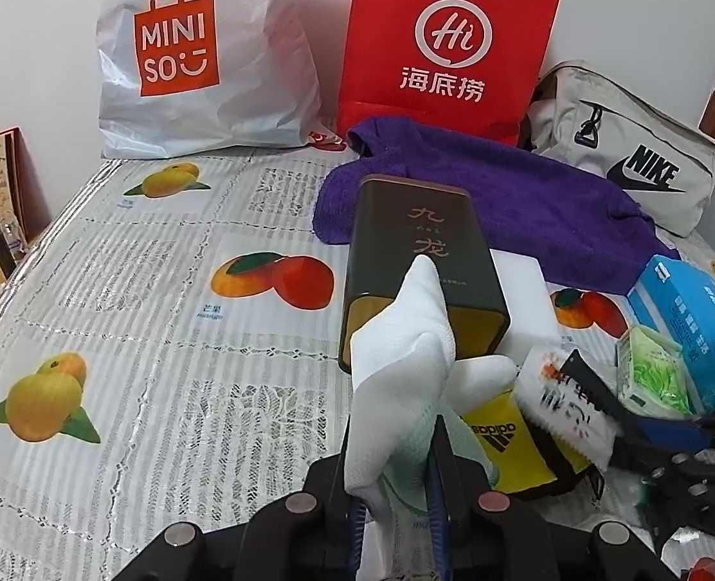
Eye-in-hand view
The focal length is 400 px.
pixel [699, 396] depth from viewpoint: 0.20 m
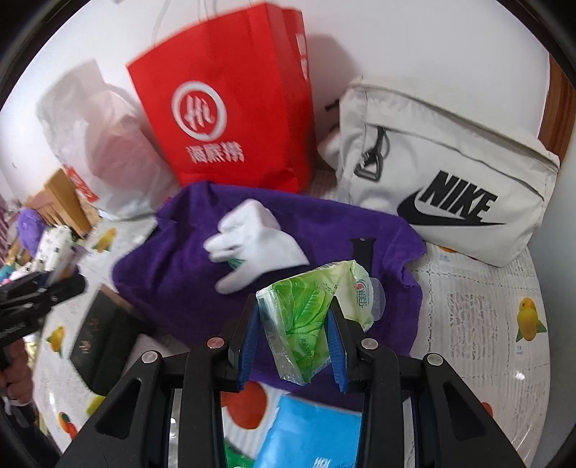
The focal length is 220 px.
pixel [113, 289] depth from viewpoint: 0.26 m
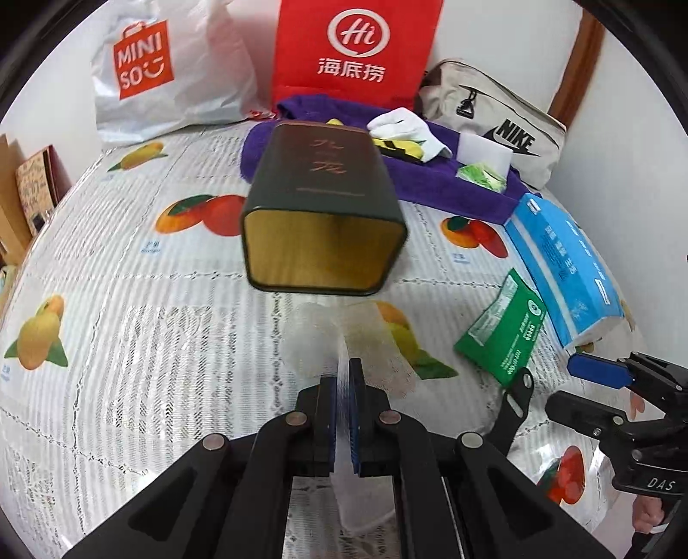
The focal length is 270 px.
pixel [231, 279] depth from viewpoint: 0.15 m
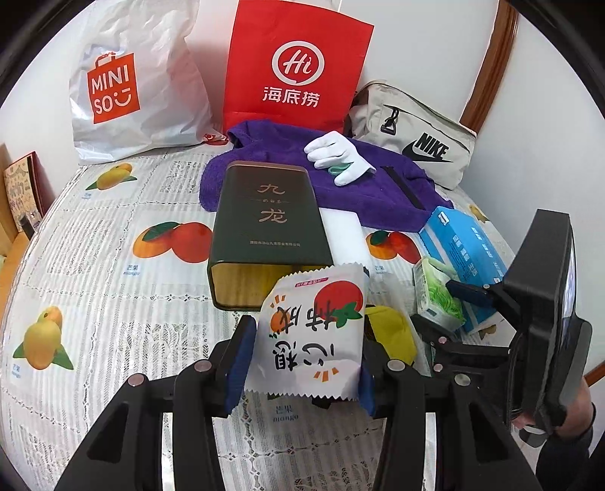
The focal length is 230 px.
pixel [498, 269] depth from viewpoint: 0.20 m
